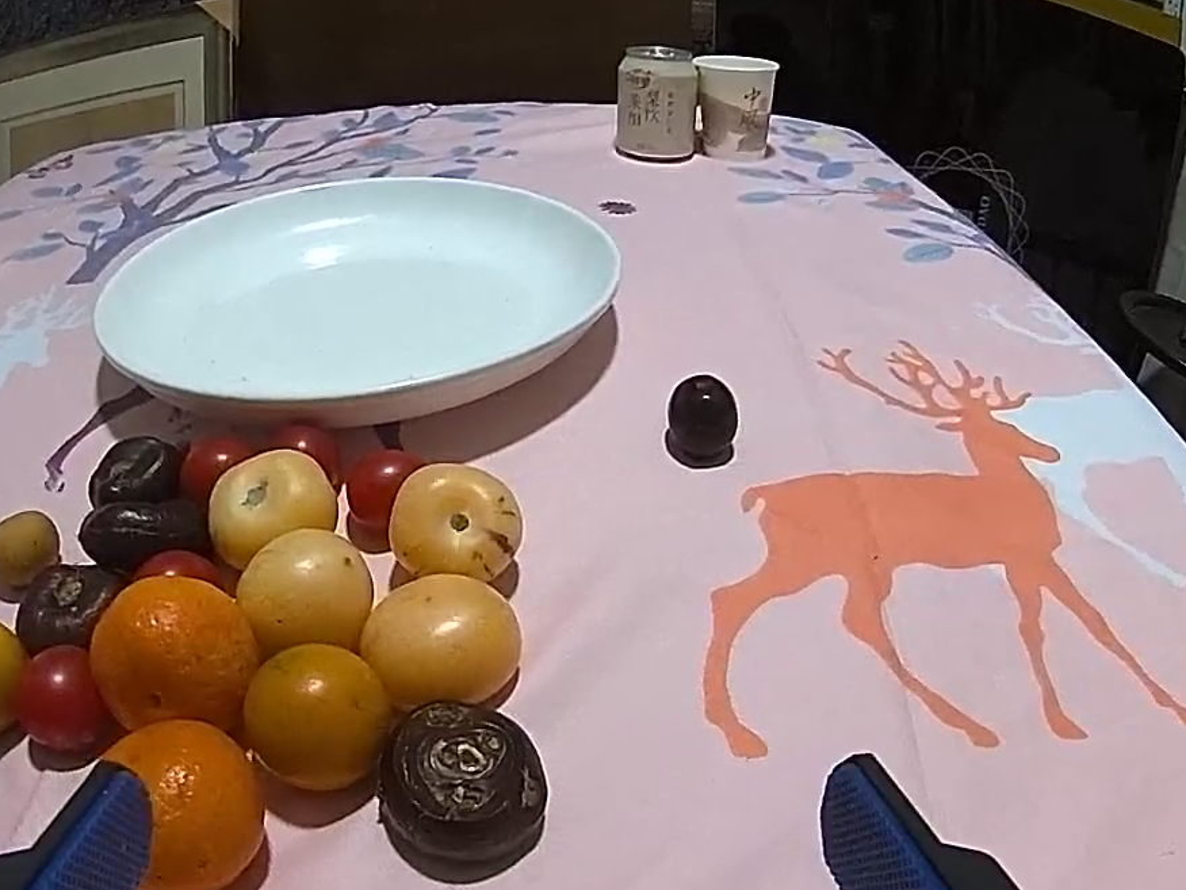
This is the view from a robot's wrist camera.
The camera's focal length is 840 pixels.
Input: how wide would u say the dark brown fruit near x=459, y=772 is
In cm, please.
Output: The width of the dark brown fruit near x=459, y=772 is 4.1 cm.
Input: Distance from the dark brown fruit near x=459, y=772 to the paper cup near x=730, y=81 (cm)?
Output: The 3D distance between the paper cup near x=730, y=81 and the dark brown fruit near x=459, y=772 comes to 60.1 cm.
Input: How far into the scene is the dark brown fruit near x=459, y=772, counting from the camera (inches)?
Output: The dark brown fruit near x=459, y=772 lies at roughly 7.6 in from the camera.
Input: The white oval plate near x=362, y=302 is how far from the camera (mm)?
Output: The white oval plate near x=362, y=302 sits 413 mm from the camera.
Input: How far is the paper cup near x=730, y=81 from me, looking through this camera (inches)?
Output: The estimated depth of the paper cup near x=730, y=81 from the camera is 22.7 in.
